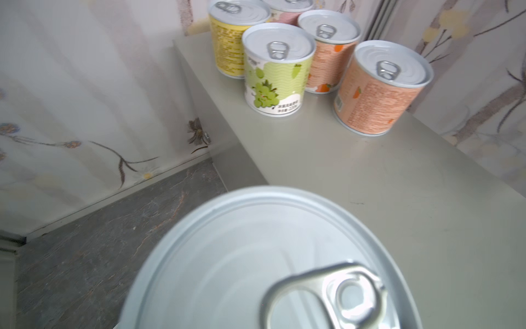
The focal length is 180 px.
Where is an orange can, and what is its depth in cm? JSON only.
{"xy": [388, 74], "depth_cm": 17.2}
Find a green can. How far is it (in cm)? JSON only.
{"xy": [280, 47], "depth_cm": 18.4}
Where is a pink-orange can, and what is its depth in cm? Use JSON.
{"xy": [335, 31], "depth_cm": 21.1}
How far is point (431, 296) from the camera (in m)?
0.13
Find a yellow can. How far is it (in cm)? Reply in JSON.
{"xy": [234, 15], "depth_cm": 21.4}
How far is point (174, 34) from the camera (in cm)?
37.0
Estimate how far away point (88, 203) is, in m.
0.51
